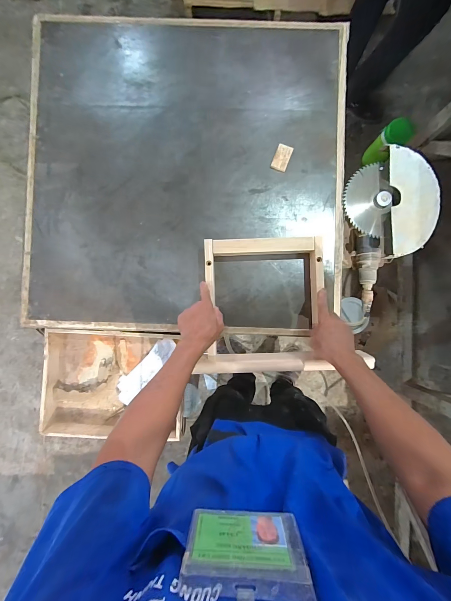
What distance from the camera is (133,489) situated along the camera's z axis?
28.9cm

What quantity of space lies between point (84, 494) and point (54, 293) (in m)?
0.549

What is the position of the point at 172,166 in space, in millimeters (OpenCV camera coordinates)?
(-139, -350, 692)

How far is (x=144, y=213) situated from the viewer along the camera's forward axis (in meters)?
0.694

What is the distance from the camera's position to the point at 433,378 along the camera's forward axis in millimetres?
1359

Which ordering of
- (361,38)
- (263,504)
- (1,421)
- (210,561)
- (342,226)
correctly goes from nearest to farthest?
1. (210,561)
2. (263,504)
3. (342,226)
4. (361,38)
5. (1,421)

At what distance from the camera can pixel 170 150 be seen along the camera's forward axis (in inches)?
27.15

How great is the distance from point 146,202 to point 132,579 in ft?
2.292

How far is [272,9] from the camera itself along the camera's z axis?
1.294m

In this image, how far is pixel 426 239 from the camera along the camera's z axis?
0.669m

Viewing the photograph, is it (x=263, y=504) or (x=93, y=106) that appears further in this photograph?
(x=93, y=106)

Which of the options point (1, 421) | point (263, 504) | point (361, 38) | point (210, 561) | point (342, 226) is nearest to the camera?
point (210, 561)

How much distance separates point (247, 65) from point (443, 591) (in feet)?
3.263

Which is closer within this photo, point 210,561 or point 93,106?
point 210,561

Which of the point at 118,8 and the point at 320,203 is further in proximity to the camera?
the point at 118,8

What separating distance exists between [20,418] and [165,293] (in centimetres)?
128.7

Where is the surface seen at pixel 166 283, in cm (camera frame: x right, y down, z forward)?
(-15.5, -4.5, 69.1)

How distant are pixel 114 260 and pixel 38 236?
0.692 ft

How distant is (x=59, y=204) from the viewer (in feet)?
2.281

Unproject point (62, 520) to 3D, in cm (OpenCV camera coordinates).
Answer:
(-16.6, 22.4, 26.9)

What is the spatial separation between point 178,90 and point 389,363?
1529 mm

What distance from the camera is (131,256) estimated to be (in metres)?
0.692

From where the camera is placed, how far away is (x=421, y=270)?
4.672ft
